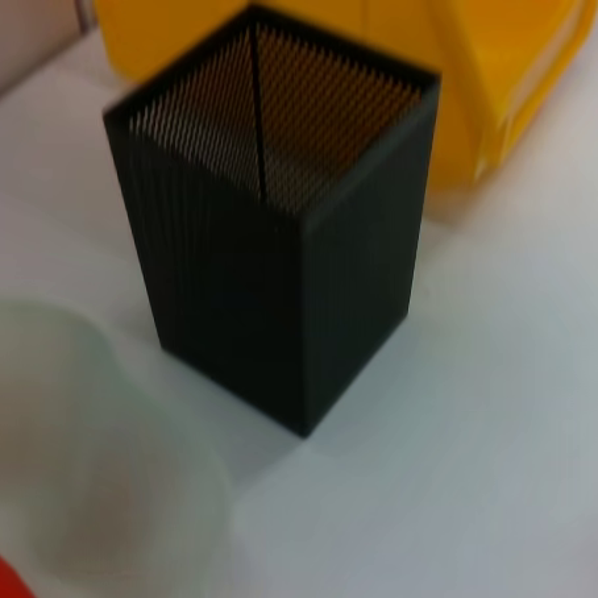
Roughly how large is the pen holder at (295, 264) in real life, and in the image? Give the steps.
Physical size ≈ 12.8 cm
Opposite edges: (194, 366), (328, 31)
Apparent size = √((328 - 194)² + (366 - 31)²) = 361 px
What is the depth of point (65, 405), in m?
0.263
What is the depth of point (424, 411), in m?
0.296
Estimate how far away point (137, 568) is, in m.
0.255
